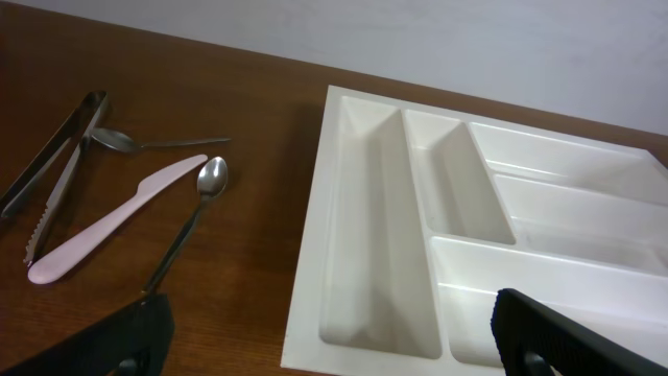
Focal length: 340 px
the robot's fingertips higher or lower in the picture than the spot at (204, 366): higher
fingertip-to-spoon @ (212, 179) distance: 24.3 cm
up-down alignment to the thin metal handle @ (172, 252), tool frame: down: 8.7 cm
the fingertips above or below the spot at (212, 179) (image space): below
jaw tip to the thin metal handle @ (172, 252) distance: 20.8 cm
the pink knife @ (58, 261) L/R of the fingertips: left
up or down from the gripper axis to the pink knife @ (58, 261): down
